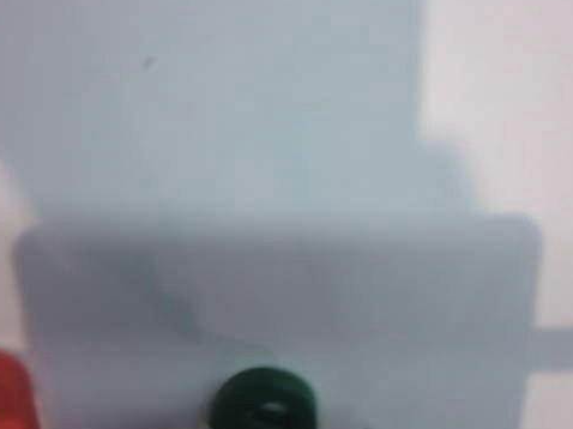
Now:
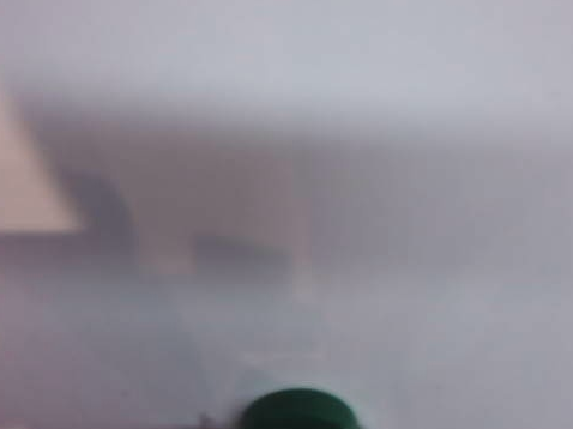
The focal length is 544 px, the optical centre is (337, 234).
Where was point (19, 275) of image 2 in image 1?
[105, 357]
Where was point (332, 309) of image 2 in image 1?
[335, 372]
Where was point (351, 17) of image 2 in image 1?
[340, 173]
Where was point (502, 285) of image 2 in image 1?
[459, 347]
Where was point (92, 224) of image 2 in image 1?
[161, 317]
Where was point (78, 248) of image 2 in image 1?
[150, 335]
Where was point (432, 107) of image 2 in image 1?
[396, 225]
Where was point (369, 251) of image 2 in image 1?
[360, 326]
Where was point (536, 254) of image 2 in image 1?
[480, 323]
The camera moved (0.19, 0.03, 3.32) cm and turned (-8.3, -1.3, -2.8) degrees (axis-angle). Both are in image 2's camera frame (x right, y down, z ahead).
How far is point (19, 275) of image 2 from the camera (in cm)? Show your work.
In image 1: (105, 357)
Lens distortion: small
With the camera's turn undone = (105, 357) rotated by (8.3, 1.3, 2.8) degrees = (120, 265)
Disparity in x = 120 - 19 = 101 px
Pixels from centre = 120 - 337 = -217 px
Depth = (focal length · move right - pixels from centre · move ahead) / disparity = (544 · 0.19 - (-217) · 3.32) / 101 = (103.36 - (-720.44)) / 101 = 823.8 / 101 = 8.2 cm
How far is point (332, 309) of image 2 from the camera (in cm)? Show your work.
In image 1: (335, 372)
Lens distortion: small
With the camera's turn undone = (335, 372) rotated by (8.3, 1.3, 2.8) degrees = (343, 291)
Disparity in y = 291 - 309 = -18 px
Pixels from centre = 291 - 234 = 57 px
Depth = (focal length · move down - pixels from centre · move ahead) / disparity = (544 · 0.03 - 57 · 3.32) / (-18) = (16.32 - 189.24) / (-18) = -172.92 / (-18) = 9.6 cm
